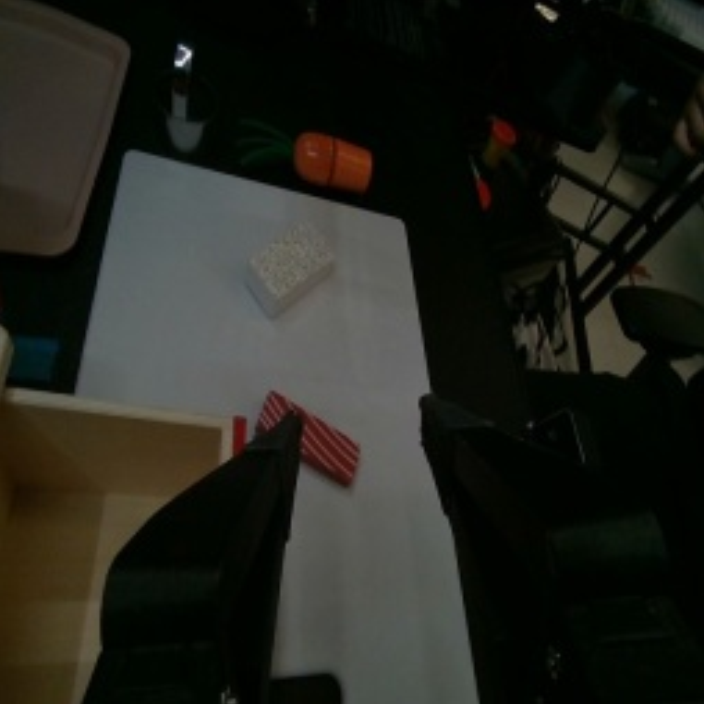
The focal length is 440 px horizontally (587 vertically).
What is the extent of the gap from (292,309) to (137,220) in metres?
0.14

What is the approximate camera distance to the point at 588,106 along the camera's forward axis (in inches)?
25.91

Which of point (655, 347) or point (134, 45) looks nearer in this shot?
point (134, 45)

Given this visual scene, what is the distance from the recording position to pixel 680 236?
2.50 metres

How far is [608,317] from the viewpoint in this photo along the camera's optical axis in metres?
1.80

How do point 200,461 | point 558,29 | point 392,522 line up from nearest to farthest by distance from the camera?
point 200,461, point 392,522, point 558,29

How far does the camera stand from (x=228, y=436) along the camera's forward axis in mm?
214

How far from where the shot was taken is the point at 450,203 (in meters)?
0.52

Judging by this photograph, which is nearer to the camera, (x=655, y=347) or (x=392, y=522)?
(x=392, y=522)

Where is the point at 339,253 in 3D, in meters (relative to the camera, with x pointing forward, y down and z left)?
(0.418, -0.071, 0.012)

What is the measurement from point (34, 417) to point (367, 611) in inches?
8.40

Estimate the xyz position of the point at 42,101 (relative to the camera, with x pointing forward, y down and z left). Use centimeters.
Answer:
(37.0, -16.1, 26.4)

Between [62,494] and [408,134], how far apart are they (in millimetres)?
463

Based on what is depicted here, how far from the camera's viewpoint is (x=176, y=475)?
9.81 inches

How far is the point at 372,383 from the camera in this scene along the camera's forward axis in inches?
14.57

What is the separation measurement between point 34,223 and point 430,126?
0.45 metres

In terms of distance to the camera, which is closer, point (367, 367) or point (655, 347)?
point (367, 367)

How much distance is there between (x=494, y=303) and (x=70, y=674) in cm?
42.5

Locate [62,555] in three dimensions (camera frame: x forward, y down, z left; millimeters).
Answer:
(241, 86, 163)

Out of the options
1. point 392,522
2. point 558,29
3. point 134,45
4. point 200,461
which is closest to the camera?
point 200,461

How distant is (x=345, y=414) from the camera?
0.35m

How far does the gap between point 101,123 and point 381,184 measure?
274 millimetres

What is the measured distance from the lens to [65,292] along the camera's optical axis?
31.0 cm
